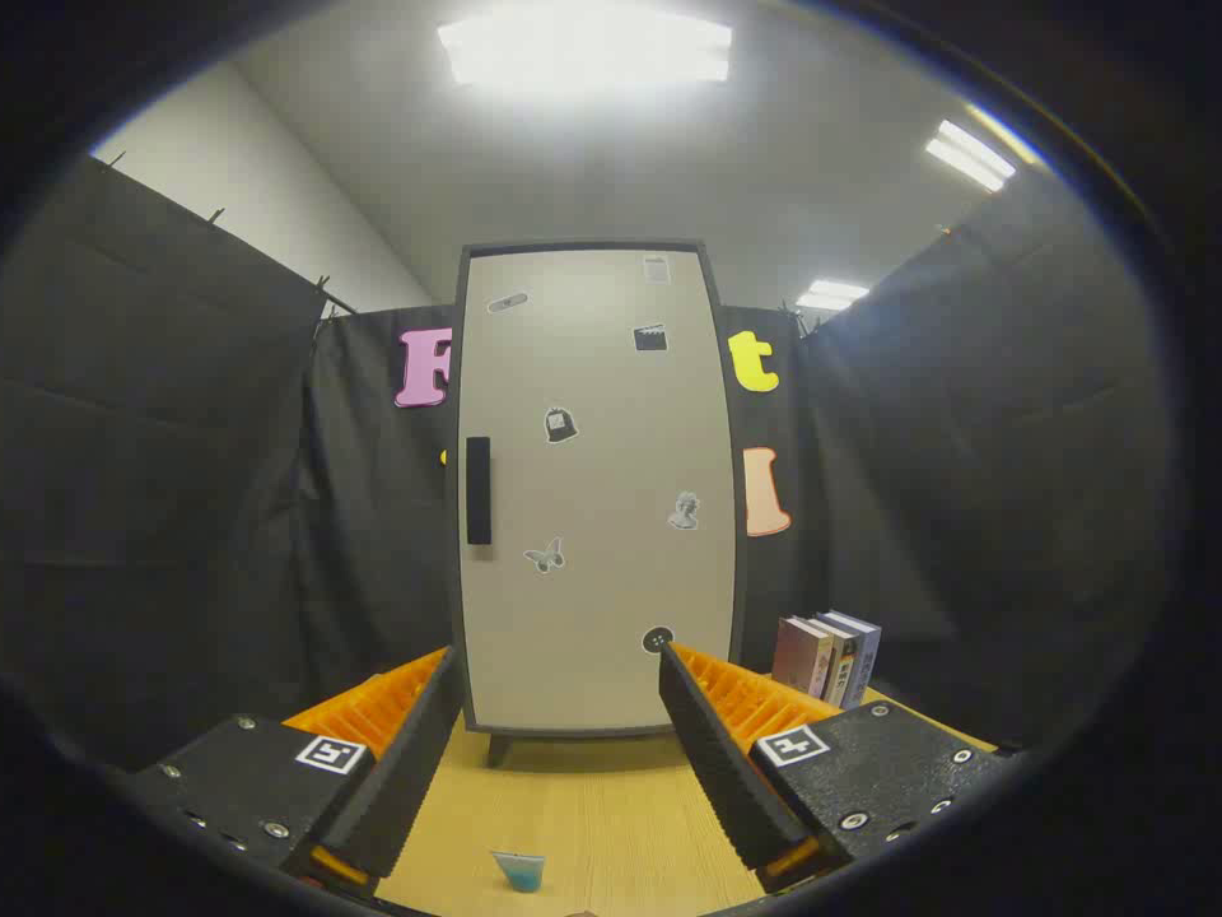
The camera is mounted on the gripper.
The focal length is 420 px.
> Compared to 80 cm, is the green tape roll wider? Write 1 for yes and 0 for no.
I can't find the green tape roll in this picture.
> Please work out how wide the cabinet is. Give it in cm. Answer in a sentence.
The cabinet measures 33.8 cm across.
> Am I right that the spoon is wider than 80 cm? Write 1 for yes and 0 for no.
The camera can't see the spoon from here.
